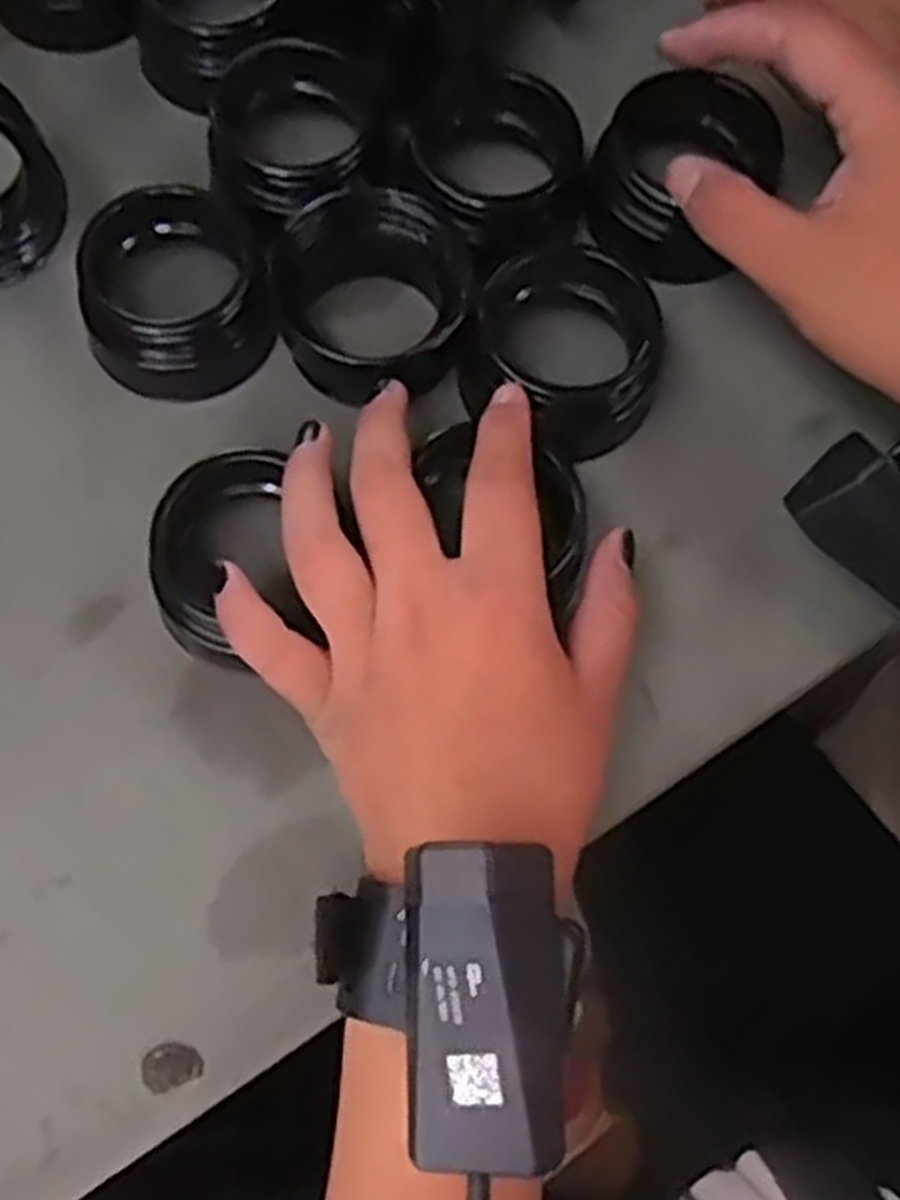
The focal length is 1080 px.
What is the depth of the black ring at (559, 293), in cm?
35.2
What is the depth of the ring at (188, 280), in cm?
35.1
